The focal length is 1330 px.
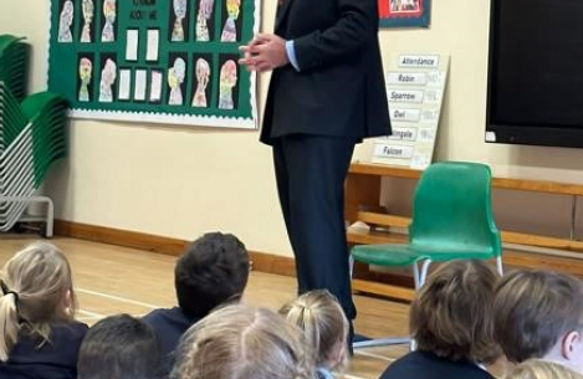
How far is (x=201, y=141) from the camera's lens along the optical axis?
8.21 metres

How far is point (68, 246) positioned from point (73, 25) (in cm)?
161

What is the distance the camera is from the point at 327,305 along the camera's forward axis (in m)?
2.69

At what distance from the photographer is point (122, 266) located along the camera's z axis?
24.9ft

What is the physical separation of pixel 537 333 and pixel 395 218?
421 cm

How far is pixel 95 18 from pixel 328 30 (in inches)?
189

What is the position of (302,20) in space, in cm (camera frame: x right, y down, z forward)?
(4, -58, 455)

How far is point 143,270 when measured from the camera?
295 inches

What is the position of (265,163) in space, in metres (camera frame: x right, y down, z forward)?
(-0.15, -0.15, 7.75)

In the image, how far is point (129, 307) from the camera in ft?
19.8

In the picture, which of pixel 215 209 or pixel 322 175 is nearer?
pixel 322 175

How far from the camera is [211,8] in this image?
8058 mm

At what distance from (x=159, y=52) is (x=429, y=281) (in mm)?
5970

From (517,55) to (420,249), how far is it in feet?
4.57

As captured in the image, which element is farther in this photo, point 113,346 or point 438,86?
point 438,86

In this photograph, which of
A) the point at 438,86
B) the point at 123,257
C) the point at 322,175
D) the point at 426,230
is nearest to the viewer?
the point at 322,175

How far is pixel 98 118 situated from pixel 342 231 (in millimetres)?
4717

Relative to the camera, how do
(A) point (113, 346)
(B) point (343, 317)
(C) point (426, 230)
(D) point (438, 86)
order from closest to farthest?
(A) point (113, 346), (B) point (343, 317), (C) point (426, 230), (D) point (438, 86)

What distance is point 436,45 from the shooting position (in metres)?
6.77

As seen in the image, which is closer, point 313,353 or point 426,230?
point 313,353

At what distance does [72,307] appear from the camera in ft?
9.94

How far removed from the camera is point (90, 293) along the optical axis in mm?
6402

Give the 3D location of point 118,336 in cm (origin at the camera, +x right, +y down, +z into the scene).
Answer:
(-30, 25, 228)
